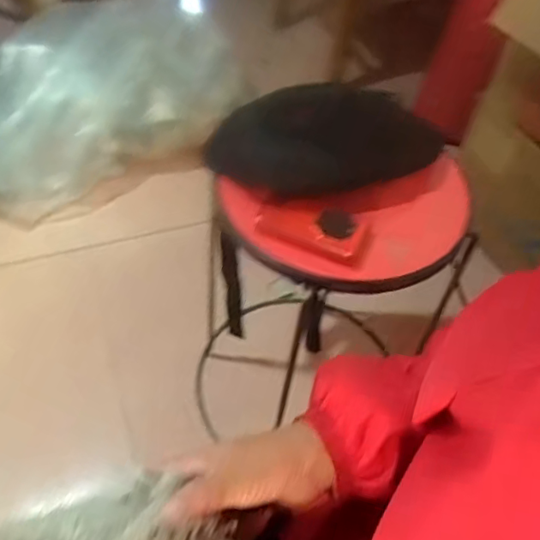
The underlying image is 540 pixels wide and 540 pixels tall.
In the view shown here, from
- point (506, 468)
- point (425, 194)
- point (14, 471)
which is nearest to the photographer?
point (506, 468)

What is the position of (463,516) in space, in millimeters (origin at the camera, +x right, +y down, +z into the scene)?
(90, 114, 265)

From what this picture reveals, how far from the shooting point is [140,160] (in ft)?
4.482

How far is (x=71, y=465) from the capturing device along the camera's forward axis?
3.448 feet

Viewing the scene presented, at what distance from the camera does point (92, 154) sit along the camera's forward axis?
130.7 cm

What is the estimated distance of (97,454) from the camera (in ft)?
3.468

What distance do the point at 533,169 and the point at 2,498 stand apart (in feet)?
3.808

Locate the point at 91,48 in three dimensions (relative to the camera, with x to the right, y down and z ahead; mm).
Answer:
(-406, -503, 1294)

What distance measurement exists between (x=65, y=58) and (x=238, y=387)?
0.831m

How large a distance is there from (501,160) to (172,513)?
1004 mm

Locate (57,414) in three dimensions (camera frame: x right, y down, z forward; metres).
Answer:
(-0.389, 0.265, 1.044)

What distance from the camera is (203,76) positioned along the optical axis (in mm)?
1279

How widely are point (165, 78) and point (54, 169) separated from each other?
323 millimetres

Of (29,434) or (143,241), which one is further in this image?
(143,241)

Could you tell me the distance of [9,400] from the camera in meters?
1.034

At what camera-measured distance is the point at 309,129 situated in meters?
0.639

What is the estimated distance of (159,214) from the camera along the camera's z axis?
1.257 m

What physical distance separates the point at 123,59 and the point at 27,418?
79.1 cm

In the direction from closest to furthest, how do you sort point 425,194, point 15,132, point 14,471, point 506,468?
1. point 506,468
2. point 425,194
3. point 14,471
4. point 15,132

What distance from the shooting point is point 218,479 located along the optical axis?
37.2 centimetres

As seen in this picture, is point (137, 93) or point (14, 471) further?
point (137, 93)

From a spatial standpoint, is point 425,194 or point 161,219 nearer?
point 425,194

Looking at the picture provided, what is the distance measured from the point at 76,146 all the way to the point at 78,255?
27.9cm
